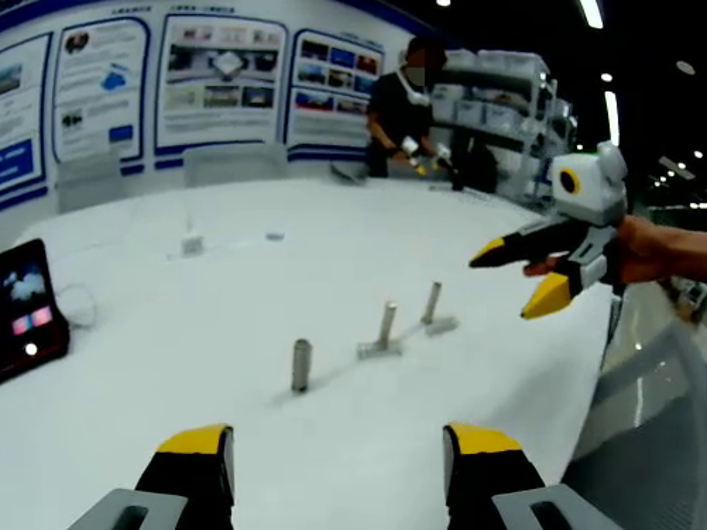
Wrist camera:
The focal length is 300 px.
Depth ordering question: pixel (117, 464) in front of pixel (503, 444) relative to the camera?
=> no
Find the real distance, not the image one, between pixel (318, 100) and pixel (117, 464). Give it in cm. Roughly is fine. Just the number.
=> 262
Let me know the depth of pixel (318, 100). Give it in cm. Roughly is fine. Just the number.
=> 225
How much more distant than pixel (408, 75) is pixel (285, 102)? Give it in cm. Roughly is fine. Just the number.
=> 69
